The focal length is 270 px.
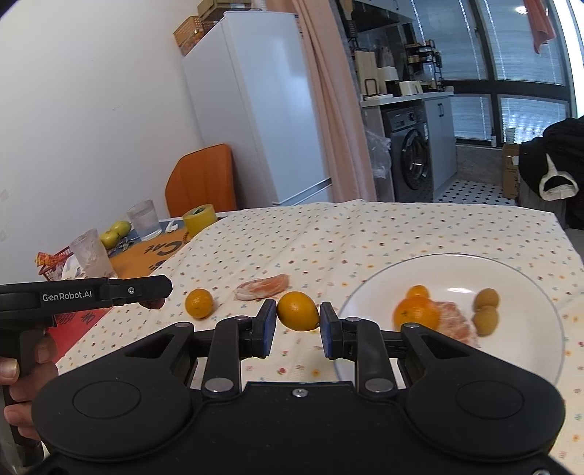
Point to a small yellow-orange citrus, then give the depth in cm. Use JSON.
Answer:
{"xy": [298, 311], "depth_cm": 13.1}

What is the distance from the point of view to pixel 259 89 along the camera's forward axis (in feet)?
3.089

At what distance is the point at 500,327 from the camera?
195 mm

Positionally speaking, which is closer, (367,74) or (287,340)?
(287,340)

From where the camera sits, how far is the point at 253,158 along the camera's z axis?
1.080m

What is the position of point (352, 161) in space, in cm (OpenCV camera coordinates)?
(25.0, -38.4, 125.4)

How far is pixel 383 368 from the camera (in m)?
0.064

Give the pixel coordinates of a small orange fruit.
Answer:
(418, 292)

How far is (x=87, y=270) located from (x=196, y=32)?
1164 mm

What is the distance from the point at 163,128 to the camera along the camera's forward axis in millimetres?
1202

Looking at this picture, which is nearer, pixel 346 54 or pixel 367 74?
pixel 346 54

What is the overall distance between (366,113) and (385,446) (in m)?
1.677

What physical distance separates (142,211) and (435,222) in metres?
0.713

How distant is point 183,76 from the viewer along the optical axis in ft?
3.871

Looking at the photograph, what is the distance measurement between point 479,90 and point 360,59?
1.438 metres

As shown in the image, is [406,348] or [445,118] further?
[445,118]

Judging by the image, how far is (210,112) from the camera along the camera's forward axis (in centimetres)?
116.3

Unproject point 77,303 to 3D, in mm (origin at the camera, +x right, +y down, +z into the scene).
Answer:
(-122, 34, 109)

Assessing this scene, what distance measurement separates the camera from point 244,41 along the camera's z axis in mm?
843

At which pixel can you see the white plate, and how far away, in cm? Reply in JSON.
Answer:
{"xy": [518, 342], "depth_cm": 17.1}
